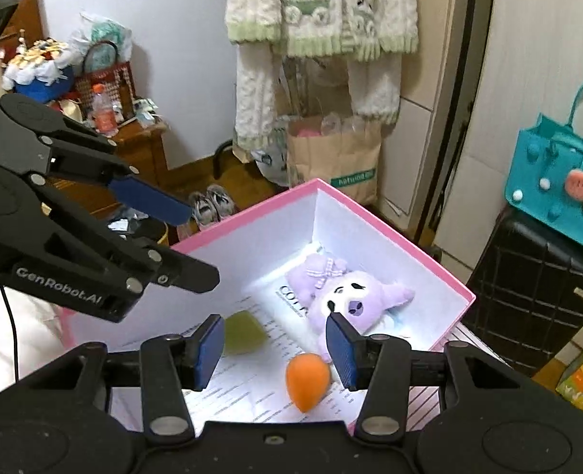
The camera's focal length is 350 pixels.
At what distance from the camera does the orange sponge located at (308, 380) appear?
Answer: 11.8 in
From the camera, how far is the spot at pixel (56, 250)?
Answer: 4.3 in
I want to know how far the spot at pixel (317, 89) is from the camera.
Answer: 55.3 in
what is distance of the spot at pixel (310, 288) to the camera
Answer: 14.0 in
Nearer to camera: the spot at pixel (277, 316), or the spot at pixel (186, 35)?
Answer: the spot at pixel (277, 316)
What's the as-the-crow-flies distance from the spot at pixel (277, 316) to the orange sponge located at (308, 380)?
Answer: 3.4 in
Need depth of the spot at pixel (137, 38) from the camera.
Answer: 44.6 in
